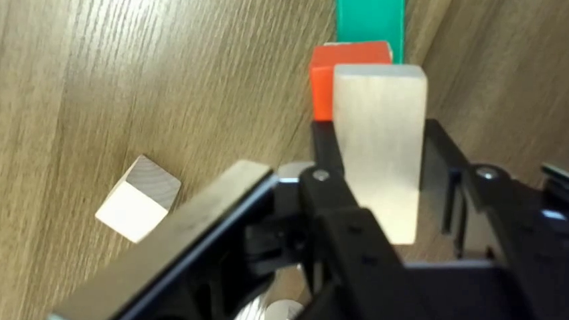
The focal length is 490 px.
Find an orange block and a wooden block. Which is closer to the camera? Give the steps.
Orange block: pixel (367, 52), depth ≈ 19.1 cm
Wooden block: pixel (138, 203), depth ≈ 25.9 cm
Depths: 19.1 < 25.9
Answer: orange block
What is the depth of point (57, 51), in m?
0.26
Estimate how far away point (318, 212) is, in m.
0.11
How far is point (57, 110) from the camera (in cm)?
27.4
